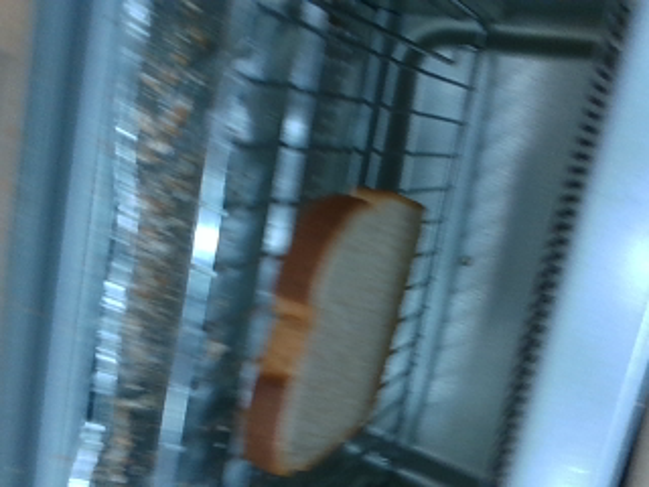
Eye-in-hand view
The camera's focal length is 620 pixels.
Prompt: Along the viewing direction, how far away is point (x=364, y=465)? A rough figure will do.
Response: about 38 cm

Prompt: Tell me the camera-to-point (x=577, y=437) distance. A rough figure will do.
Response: about 15 cm

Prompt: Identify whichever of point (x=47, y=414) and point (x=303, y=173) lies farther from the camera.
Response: point (x=303, y=173)

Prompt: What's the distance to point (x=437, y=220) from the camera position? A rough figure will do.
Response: about 37 cm

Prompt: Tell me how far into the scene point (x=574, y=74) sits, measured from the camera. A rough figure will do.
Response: about 33 cm

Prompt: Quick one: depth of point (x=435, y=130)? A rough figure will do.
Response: about 36 cm

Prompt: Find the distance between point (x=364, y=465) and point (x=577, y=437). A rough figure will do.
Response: about 25 cm

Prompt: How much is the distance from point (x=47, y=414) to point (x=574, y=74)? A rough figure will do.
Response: about 30 cm

